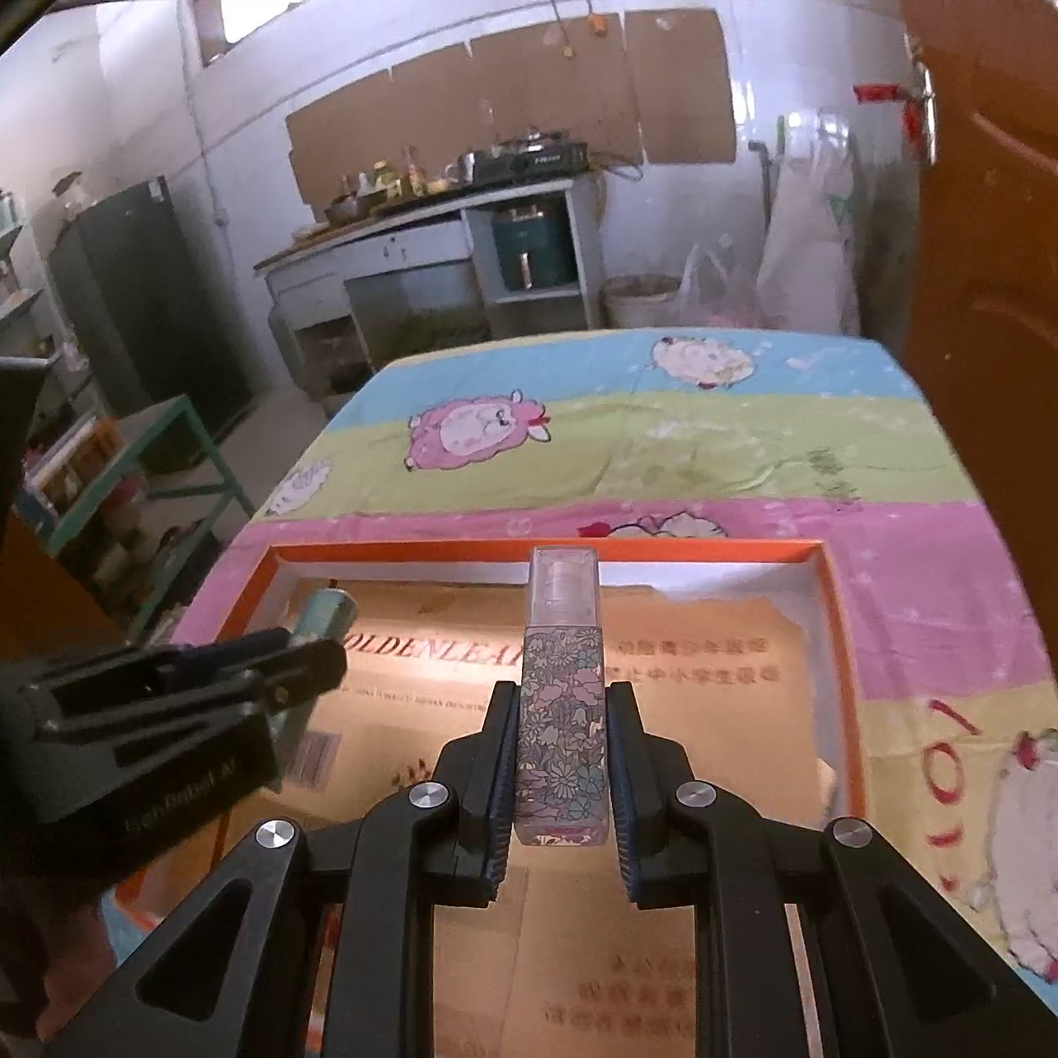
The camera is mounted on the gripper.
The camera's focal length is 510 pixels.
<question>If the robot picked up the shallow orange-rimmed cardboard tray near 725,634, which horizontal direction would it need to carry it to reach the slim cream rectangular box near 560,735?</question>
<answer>left</answer>
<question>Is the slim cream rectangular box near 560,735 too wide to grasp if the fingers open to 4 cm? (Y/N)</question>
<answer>N</answer>
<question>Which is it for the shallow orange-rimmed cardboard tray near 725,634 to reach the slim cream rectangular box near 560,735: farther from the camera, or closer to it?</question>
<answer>closer</answer>
